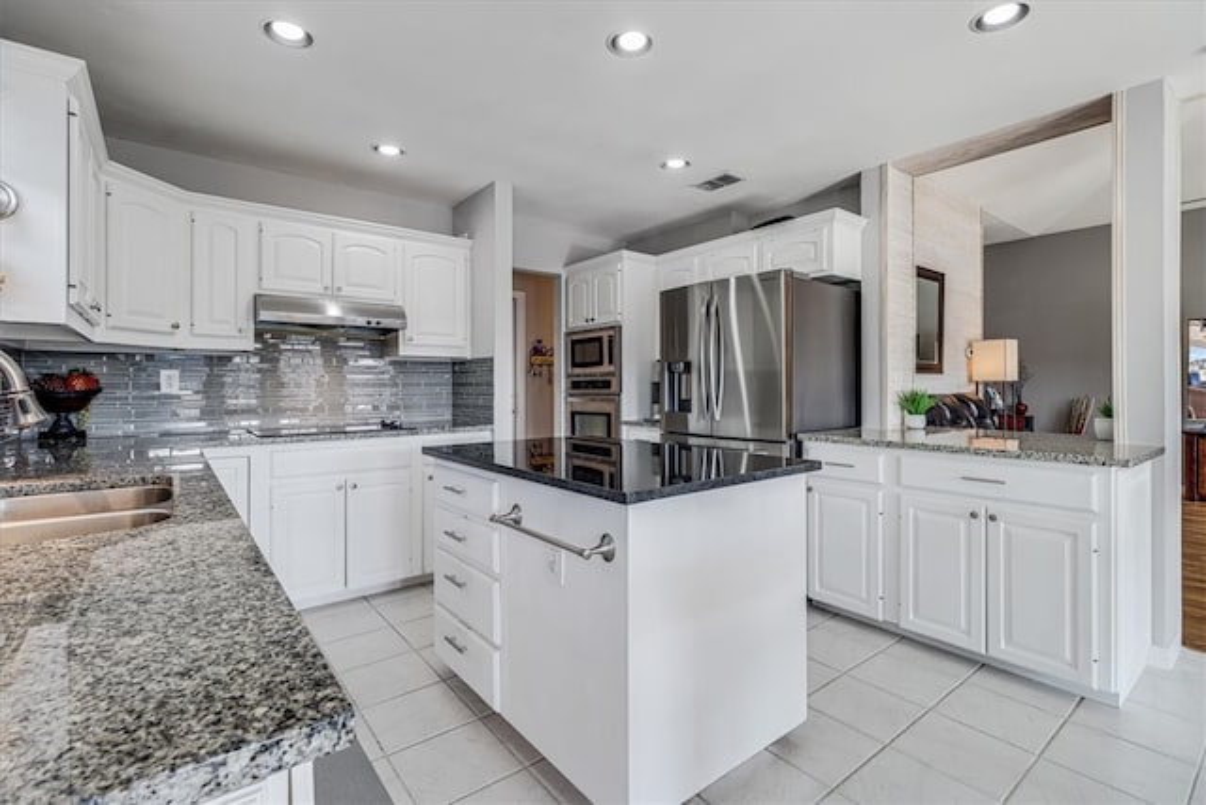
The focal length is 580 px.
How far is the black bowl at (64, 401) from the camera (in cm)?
257.2
